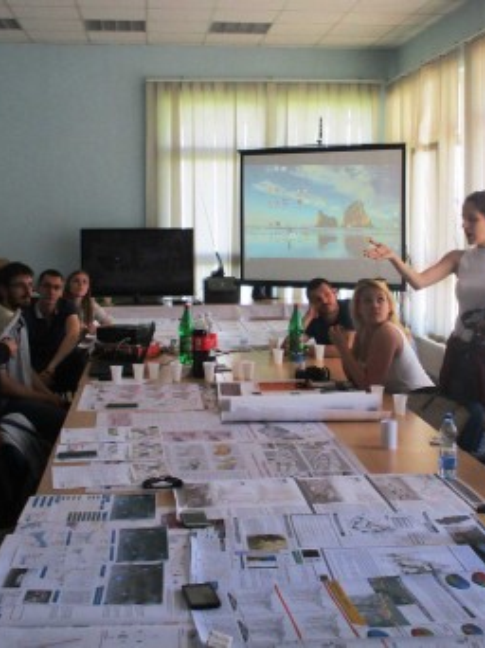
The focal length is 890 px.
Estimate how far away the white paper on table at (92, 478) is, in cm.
222.9
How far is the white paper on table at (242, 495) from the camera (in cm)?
203.9
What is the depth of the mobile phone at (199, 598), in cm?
150.3
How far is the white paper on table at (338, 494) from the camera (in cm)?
207.4
